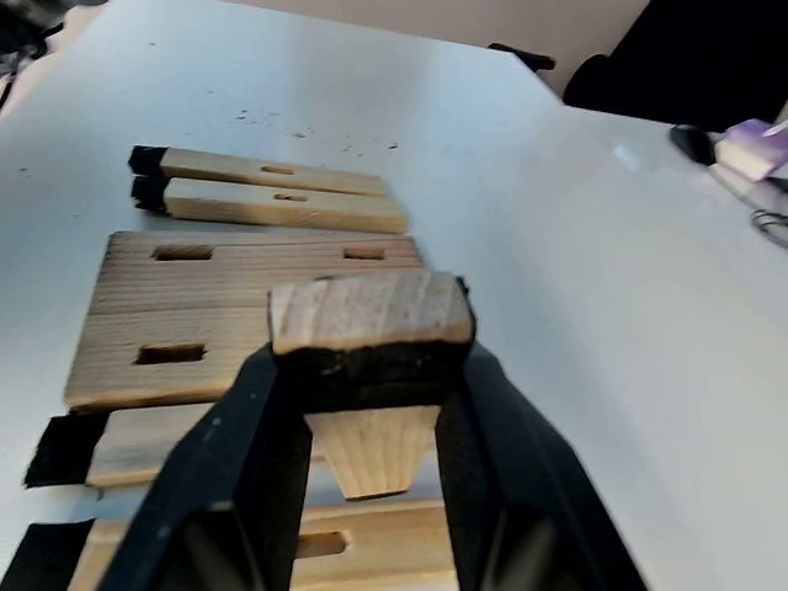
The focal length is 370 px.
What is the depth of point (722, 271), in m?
0.433
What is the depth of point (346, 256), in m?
0.310
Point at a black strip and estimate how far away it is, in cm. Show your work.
Location: (64, 452)
Opposite edges: (40, 439), (91, 459)
Apparent size = sqrt((91 - 40)^2 + (459 - 439)^2) = 55 px
Physical size ≈ 2.7 cm
Distance = focal length * physical size / apparent size = 370 * 2.7 / 55 = 18.2 cm
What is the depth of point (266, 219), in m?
0.326
